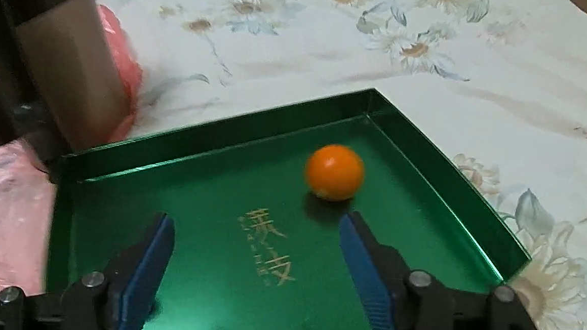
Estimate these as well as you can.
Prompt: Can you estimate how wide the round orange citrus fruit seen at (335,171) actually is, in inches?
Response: approx. 1.7 in

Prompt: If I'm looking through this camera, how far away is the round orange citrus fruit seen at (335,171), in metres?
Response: approx. 0.207 m

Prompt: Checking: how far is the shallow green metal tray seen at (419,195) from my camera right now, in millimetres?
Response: approx. 226 mm

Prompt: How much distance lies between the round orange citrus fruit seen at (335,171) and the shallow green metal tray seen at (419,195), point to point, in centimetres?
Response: approx. 8.5 cm

